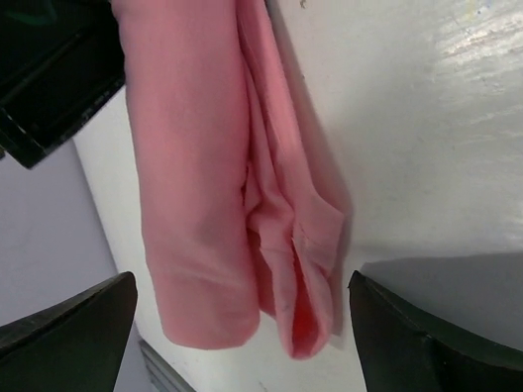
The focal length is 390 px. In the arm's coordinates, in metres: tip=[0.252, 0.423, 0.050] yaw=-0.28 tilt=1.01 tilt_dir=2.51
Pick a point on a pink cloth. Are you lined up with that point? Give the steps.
Pink cloth: at (242, 235)
Spot straight below the gripper: (284, 265)
Gap right in the picture ≈ -0.022 m
Gap up in the picture ≈ 0.005 m
Picture right, in the arm's axes = (cos(yaw), sin(yaw)) = (cos(-0.28), sin(-0.28)) = (0.961, -0.276)
Picture up, in the arm's axes = (-sin(yaw), cos(yaw)) = (0.276, 0.961)
Move = gap right * picture right + gap up * picture up = -0.022 * (0.961, -0.276) + 0.005 * (0.276, 0.961) = (-0.020, 0.011) m
Goal = tip + move = (0.252, 0.423) + (-0.020, 0.011) = (0.232, 0.434) m
Length of the move = sqrt((-0.020)^2 + 0.011^2) = 0.023 m
Lined up (within 0.02 m)? 0.023 >= 0.02, so no
